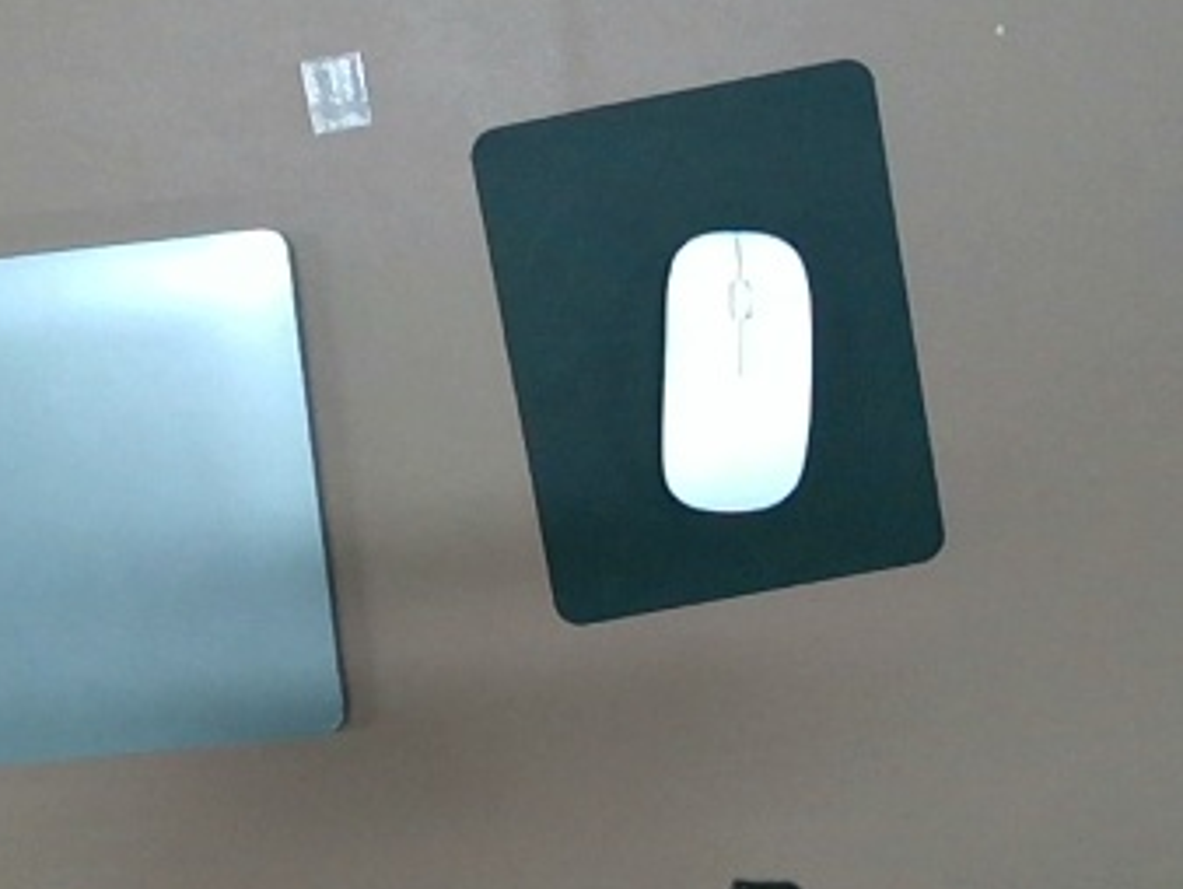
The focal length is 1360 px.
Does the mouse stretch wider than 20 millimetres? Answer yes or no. yes
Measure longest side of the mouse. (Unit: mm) approximately 115 millimetres
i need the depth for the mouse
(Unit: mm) approximately 549 millimetres
